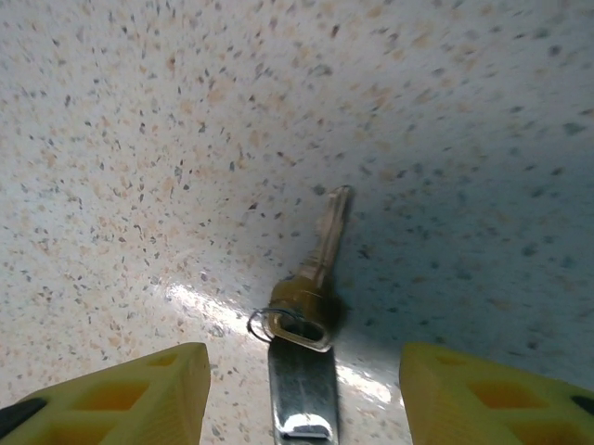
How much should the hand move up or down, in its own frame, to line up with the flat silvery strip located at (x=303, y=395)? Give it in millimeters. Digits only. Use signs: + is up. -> -31
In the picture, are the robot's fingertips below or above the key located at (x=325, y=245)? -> below
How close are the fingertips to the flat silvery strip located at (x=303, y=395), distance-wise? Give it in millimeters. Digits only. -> 34
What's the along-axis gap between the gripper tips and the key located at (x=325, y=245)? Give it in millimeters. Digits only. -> 33
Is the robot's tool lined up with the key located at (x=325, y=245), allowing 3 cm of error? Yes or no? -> yes
